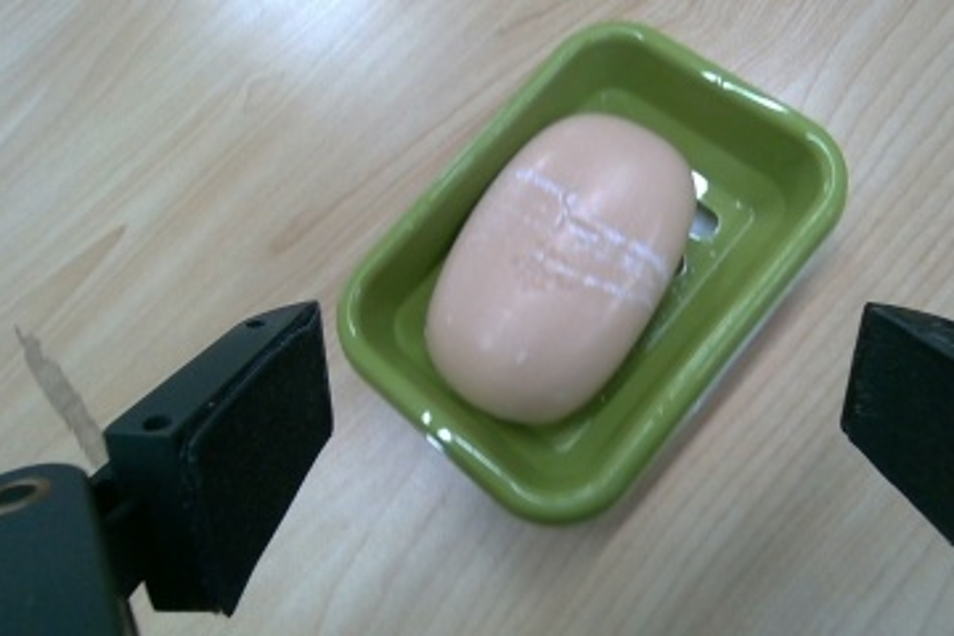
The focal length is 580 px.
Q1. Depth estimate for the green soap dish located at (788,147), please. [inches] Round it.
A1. About 6 in from the camera.

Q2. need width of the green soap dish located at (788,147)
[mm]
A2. It's about 127 mm across.

